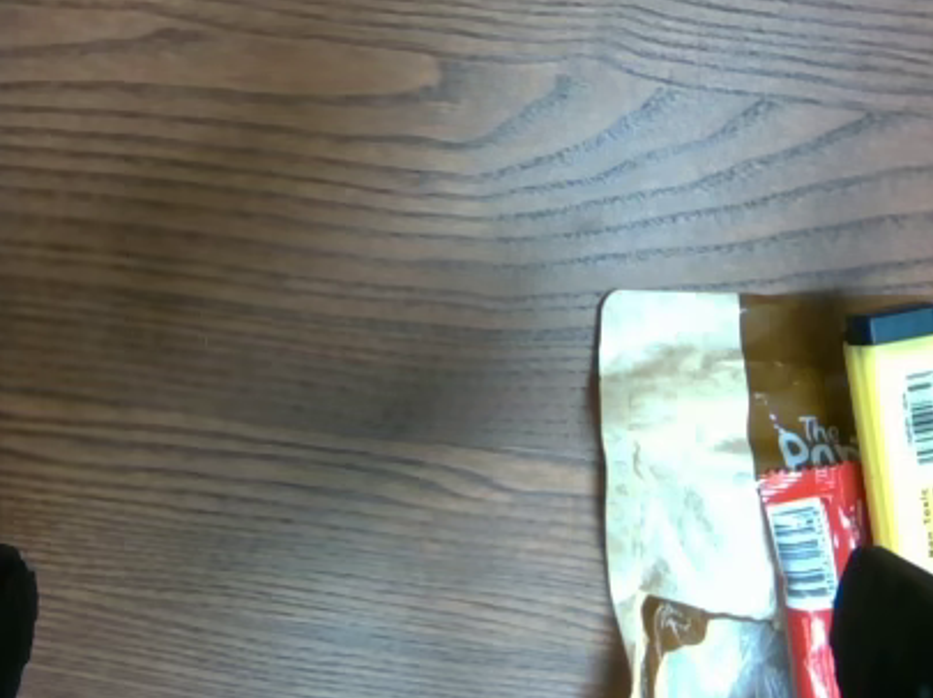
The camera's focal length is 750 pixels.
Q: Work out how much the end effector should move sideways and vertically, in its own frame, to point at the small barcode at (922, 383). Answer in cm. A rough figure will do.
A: Right 14 cm and down 3 cm.
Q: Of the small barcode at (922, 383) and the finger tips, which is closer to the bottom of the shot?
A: The finger tips.
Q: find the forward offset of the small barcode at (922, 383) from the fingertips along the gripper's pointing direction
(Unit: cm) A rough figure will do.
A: 10 cm.
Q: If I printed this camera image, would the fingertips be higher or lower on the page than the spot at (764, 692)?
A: Higher.
